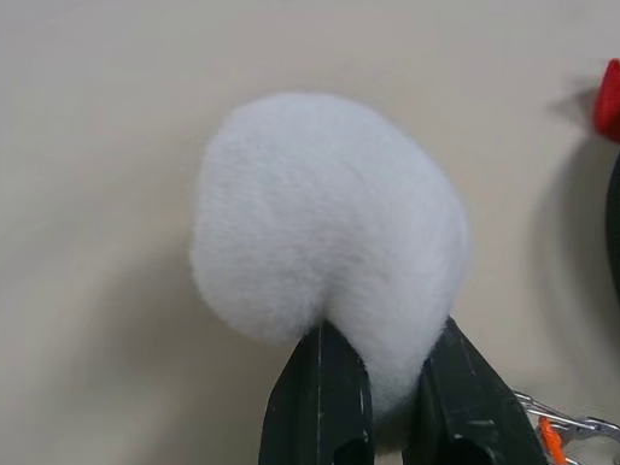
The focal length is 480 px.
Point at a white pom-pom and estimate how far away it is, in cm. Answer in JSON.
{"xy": [329, 221], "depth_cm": 7.1}
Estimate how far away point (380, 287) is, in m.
0.07
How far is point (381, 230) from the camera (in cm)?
7.0
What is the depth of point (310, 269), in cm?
7.3
